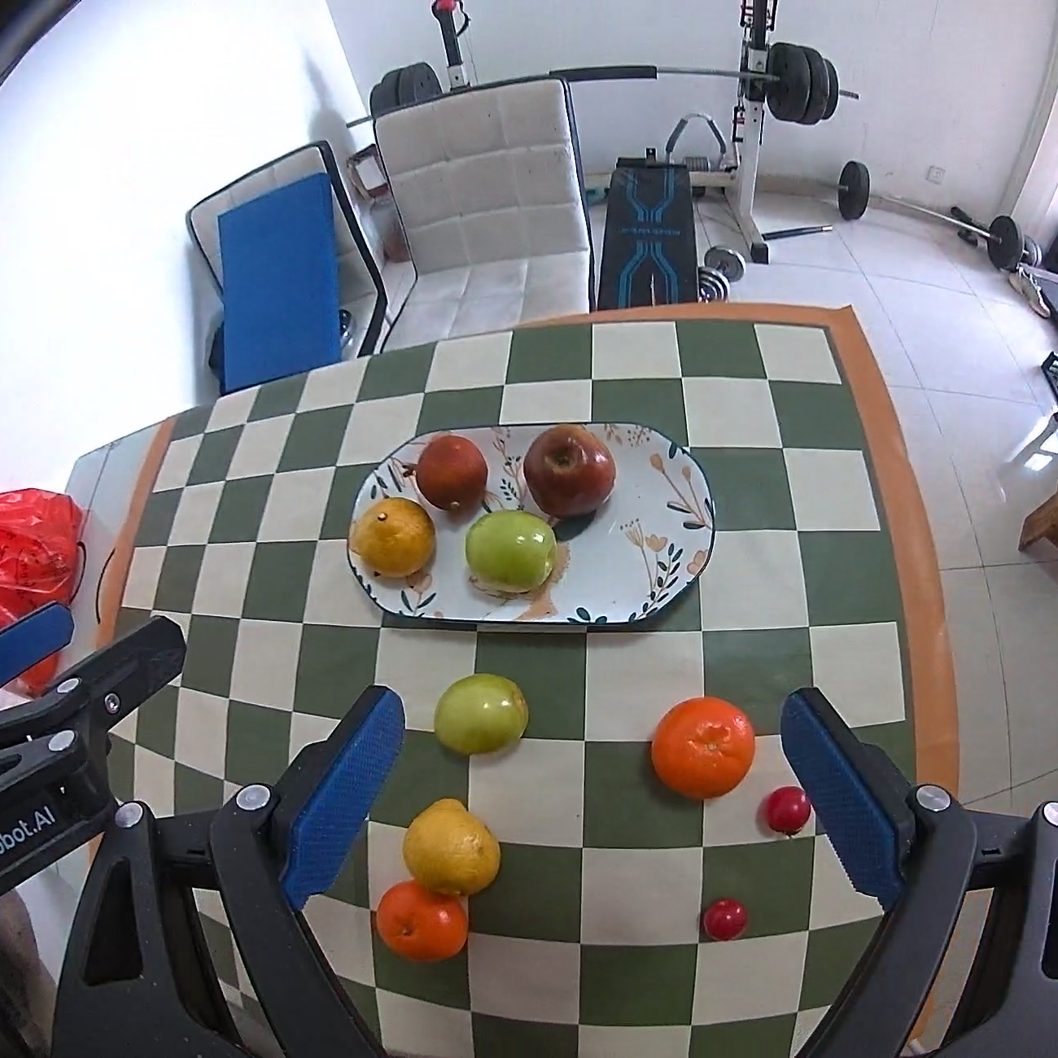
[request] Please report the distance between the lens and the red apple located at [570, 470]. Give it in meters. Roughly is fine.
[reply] 0.32 meters.
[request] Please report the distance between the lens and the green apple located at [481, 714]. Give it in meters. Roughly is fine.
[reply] 0.29 meters.
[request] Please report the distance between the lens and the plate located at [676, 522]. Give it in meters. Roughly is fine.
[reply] 0.36 meters.
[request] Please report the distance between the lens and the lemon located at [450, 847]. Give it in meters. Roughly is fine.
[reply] 0.25 meters.
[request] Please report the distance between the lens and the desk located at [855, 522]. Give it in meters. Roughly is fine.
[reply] 0.36 meters.
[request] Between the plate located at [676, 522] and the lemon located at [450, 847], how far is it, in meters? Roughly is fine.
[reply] 0.26 meters.
